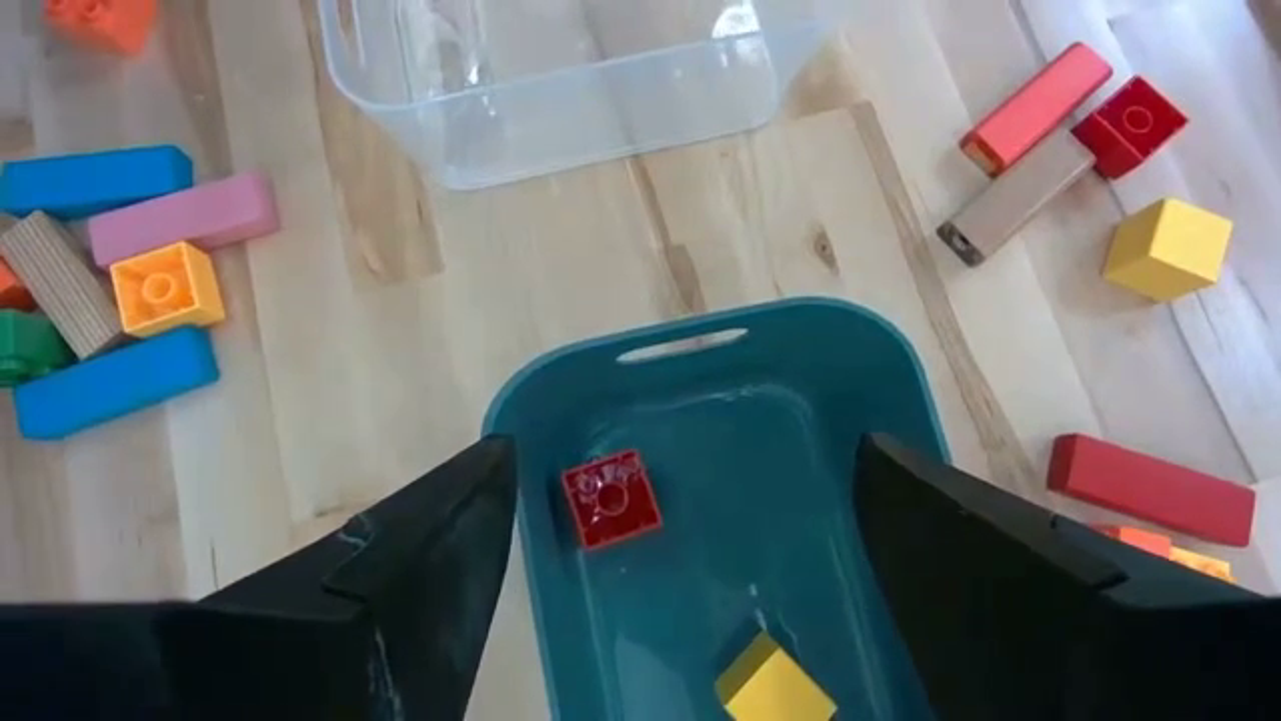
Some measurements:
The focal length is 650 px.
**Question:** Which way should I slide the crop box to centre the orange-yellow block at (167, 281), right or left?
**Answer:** left

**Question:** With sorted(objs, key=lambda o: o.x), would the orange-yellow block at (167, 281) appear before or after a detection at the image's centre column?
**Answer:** before

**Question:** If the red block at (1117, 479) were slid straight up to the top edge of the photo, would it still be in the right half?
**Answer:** yes

